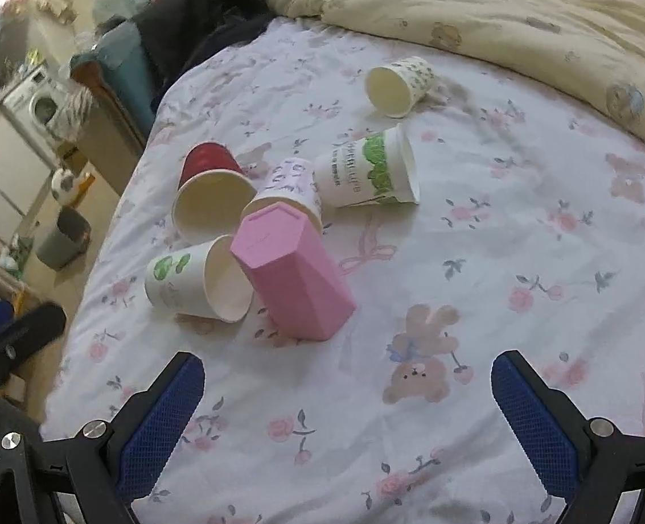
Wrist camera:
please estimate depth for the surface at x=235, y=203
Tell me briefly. 323 millimetres, roughly.
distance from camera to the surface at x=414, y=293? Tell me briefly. Roughly 263 millimetres.
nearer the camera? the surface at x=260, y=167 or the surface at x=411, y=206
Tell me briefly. That's the surface at x=411, y=206.
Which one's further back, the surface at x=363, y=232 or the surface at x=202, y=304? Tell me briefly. The surface at x=363, y=232 is the farther one.
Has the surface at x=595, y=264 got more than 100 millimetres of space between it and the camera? yes
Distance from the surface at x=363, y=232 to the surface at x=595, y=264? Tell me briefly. ~206 millimetres
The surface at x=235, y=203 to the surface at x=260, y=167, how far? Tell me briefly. That's roughly 108 millimetres.
